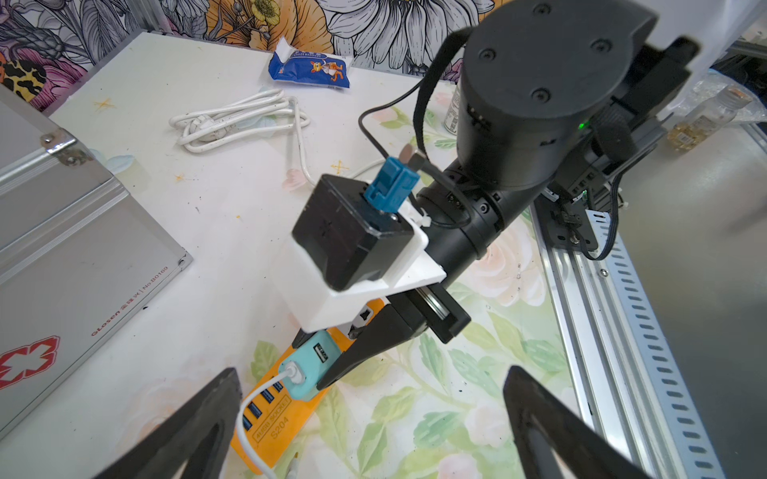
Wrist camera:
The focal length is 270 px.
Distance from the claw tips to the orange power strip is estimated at 16.7 cm.
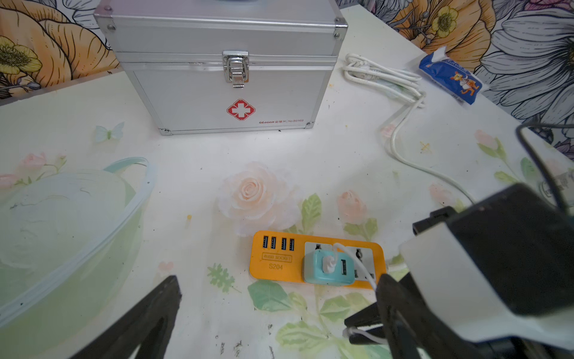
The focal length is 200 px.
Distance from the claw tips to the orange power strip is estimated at 14.4 cm.
